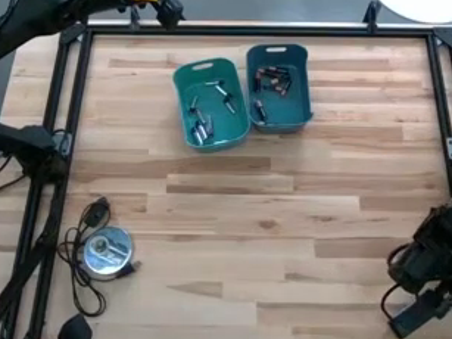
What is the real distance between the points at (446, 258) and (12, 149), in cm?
78.0
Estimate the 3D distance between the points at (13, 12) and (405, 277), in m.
0.736
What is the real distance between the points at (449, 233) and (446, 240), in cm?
1.5
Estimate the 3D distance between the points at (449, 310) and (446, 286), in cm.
4.1
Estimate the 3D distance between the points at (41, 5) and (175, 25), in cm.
21.4
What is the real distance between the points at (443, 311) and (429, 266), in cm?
10.2
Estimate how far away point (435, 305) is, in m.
0.814
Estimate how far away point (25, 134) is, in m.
0.893
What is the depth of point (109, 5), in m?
0.751
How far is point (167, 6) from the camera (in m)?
0.775
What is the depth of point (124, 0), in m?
0.768
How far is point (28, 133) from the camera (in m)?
0.905
